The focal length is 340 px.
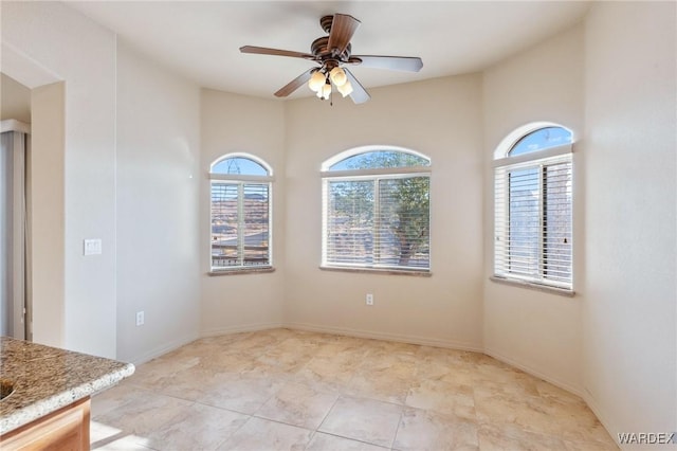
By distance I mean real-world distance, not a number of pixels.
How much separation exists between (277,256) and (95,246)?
6.62 ft

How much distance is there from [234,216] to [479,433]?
327 centimetres

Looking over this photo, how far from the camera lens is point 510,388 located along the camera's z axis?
272 cm

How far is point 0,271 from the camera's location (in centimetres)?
335

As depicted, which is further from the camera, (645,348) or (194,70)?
(194,70)

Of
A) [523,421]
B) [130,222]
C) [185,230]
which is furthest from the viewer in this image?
[185,230]

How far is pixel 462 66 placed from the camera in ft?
10.9

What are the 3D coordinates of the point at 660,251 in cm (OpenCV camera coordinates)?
(161, 13, 169)

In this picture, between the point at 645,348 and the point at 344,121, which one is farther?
the point at 344,121

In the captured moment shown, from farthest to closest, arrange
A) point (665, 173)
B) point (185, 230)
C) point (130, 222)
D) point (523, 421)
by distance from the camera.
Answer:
point (185, 230) > point (130, 222) > point (523, 421) > point (665, 173)

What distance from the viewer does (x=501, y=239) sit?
3.32 metres

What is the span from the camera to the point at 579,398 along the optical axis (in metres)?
2.57

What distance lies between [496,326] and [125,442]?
3148 mm

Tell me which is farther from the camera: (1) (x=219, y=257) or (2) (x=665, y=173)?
(1) (x=219, y=257)

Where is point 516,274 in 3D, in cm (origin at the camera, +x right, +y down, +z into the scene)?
(170, 47, 321)

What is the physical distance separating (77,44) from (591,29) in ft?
12.3

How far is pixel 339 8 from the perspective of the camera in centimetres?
242

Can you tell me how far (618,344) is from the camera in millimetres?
2084

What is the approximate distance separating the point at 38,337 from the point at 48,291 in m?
0.33

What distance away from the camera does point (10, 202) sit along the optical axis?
3434 mm

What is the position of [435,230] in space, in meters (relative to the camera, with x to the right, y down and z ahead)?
(1.05, 0.05, 3.64)

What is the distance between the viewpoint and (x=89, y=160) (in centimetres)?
254

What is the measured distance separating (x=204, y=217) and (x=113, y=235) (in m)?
1.25
